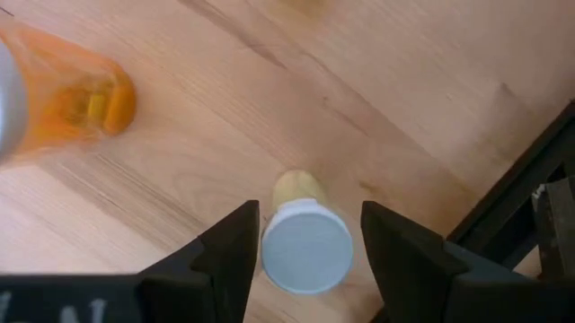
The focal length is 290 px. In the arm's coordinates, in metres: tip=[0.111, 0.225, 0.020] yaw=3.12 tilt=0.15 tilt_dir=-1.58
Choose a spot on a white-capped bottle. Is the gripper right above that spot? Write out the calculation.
White-capped bottle: at (305, 247)
Spot straight below the gripper: (314, 211)
Error right in the image: about -0.005 m
Error up in the image: about 0.001 m
Image right, in the arm's axes = (cos(yaw), sin(yaw)) = (cos(3.12), sin(3.12)) = (-1.000, 0.022)
Image up, in the arm's axes = (-sin(yaw), cos(yaw)) = (-0.022, -1.000)
Move = error right * image right + error up * image up = -0.005 * (-1.000, 0.022) + 0.001 * (-0.022, -1.000) = (0.005, -0.001) m
Target = tip + move = (0.111, 0.225) + (0.005, -0.001) = (0.116, 0.224) m
Length of the move = sqrt(0.005^2 + (-0.001)^2) = 0.005 m
Lined up (within 0.02 m)? 0.005 < 0.02, so yes
